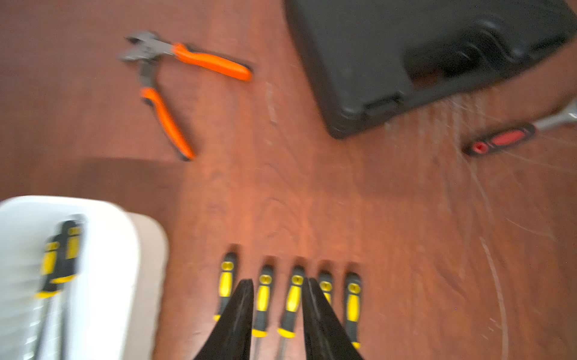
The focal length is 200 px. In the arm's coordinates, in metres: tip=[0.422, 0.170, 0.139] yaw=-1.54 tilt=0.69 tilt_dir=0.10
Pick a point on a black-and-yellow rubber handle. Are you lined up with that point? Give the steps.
Black-and-yellow rubber handle: at (297, 274)
Where the gripper would land if lowered vertically: (289, 256)
Gap right in the image ≈ 0.010 m
Gap up in the image ≈ -0.013 m
Image right, in the arm's axes = (cos(yaw), sin(yaw)) = (cos(-1.54), sin(-1.54)) = (0.031, -1.000)
Image up, in the arm's axes = (-sin(yaw), cos(yaw)) = (1.000, 0.031)
Move = gap right × image right + gap up × image up = 0.010 × (0.031, -1.000) + (-0.013) × (1.000, 0.031) = (-0.013, -0.010) m
New position = tip + move = (0.422, 0.170) + (-0.013, -0.010) = (0.409, 0.160) m
Length of the move = √((-0.013)² + (-0.010)²) = 0.016 m
Lined up (within 0.02 m)? 0.016 < 0.02, so yes
